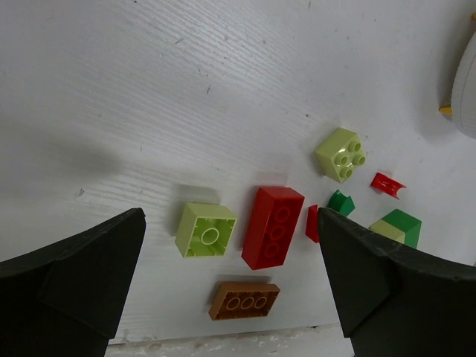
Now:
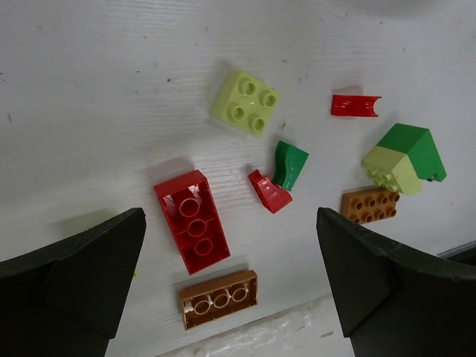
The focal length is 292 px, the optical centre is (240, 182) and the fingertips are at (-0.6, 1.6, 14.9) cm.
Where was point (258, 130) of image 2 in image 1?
[346, 177]
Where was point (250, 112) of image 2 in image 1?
[349, 163]
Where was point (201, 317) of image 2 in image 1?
[228, 312]
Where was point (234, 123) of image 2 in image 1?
[336, 166]
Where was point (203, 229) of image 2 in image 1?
[278, 235]
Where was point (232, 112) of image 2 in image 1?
[340, 158]
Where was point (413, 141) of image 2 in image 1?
[411, 226]
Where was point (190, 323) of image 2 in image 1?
[219, 315]
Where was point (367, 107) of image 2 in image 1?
[393, 190]
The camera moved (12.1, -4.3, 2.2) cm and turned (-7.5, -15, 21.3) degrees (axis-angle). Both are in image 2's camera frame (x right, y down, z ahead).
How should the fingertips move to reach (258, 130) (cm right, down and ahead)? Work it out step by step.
Same point in image 1: (346, 177)
Lens distortion: small
With the camera's turn undone = (346, 177) rotated by (7.5, 15, -21.3) degrees = (427, 75)
Disparity in x = 427 - 258 = 169 px
Pixels from centre = 427 - 240 = 187 px
Depth = (focal length * move right - pixels from centre * move ahead) / disparity = (292 * 12.1 - 187 * 2.2) / 169 = (3533.2 - 411.4) / 169 = 3121.8 / 169 = 18.5 cm
Right of the camera = (x - centre x) * depth / focal length = (258 - 240) * 18.5 / 292 = 1.1 cm
Down from the camera = (y - centre y) * depth / focal length = (130 - 182) * 18.5 / 292 = -3.3 cm
From the fingertips = (right, down, depth) - fingertips = (1.1, -3.3, 18.5) - (-0.6, 1.6, 14.9) = (1.7, -4.9, 3.6) cm
Between the fingers? no
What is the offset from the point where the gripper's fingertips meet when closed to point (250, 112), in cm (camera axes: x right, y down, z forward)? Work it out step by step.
Same point in image 1: (349, 163)
Lens distortion: small
With the camera's turn undone = (349, 163) rotated by (7.5, 15, -21.3) degrees = (425, 58)
Disparity in x = 425 - 250 = 175 px
Pixels from centre = 425 - 240 = 185 px
Depth = (focal length * move right - pixels from centre * move ahead) / disparity = (292 * 12.1 - 185 * 2.2) / 175 = (3533.2 - 407) / 175 = 3126.2 / 175 = 17.9 cm
Right of the camera = (x - centre x) * depth / focal length = (250 - 240) * 17.9 / 292 = 0.6 cm
Down from the camera = (y - centre y) * depth / focal length = (112 - 182) * 17.9 / 292 = -4.3 cm
From the fingertips = (right, down, depth) - fingertips = (0.6, -4.3, 17.9) - (-0.6, 1.6, 14.9) = (1.2, -5.9, 3.0) cm
Between the fingers? no
